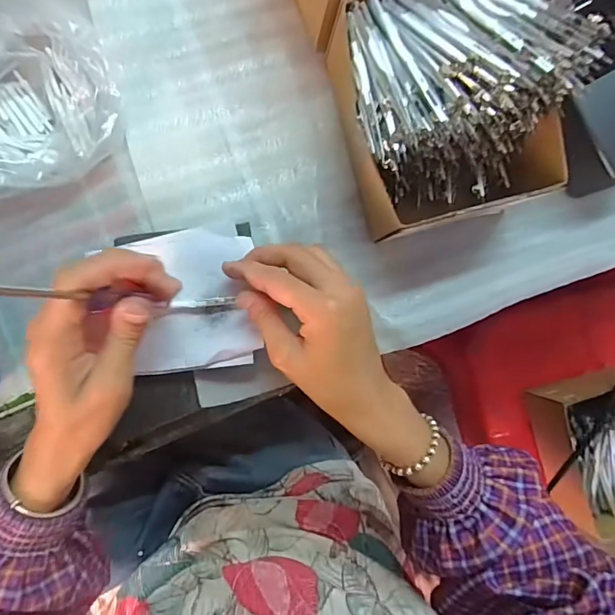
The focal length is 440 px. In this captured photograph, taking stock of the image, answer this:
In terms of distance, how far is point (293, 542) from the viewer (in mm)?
398

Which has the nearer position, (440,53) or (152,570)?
(440,53)

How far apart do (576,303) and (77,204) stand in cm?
57.0

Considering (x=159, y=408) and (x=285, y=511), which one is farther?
(x=285, y=511)

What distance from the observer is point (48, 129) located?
1.064 ft

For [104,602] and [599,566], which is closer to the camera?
[599,566]

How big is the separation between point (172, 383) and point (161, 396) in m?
0.013

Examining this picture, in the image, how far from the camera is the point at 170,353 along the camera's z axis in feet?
1.029

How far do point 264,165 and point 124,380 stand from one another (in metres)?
0.207

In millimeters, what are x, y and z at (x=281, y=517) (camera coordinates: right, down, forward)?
(-26, 198, 416)

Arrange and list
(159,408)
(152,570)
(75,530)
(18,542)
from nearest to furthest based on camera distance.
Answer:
(18,542), (75,530), (159,408), (152,570)

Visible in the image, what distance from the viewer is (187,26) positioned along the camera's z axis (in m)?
0.342

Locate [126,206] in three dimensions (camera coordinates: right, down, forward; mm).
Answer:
(-148, -82, 341)

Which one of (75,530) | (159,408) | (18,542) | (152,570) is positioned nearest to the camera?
(18,542)

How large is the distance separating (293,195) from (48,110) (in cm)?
20.7

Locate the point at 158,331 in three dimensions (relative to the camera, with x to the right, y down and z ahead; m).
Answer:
(-0.110, 0.017, 0.311)

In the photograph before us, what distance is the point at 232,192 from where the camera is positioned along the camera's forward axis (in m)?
0.351

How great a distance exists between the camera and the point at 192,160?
344 mm

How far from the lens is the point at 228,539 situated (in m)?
0.391

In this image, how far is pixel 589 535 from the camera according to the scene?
19.44 inches

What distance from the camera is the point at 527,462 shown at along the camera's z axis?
33.0 cm

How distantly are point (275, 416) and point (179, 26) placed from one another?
0.401m

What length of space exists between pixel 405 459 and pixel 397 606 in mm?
136
